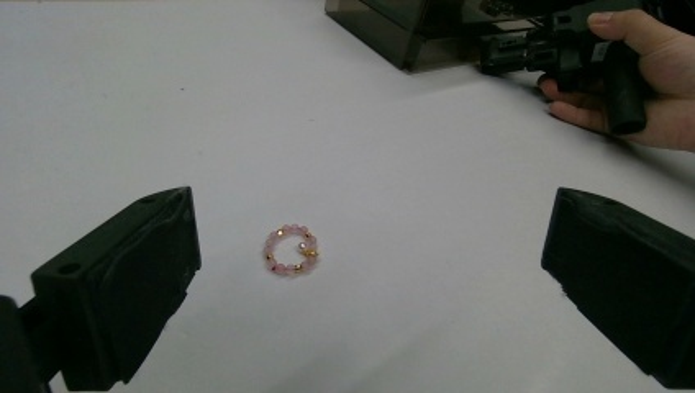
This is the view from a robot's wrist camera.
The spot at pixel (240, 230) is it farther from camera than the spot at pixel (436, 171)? nope
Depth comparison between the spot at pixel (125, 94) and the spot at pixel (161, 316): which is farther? the spot at pixel (125, 94)
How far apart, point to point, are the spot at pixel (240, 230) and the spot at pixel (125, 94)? 135mm
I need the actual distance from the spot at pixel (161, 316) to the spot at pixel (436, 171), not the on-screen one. 197mm
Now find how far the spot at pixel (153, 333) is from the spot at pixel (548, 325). 174mm
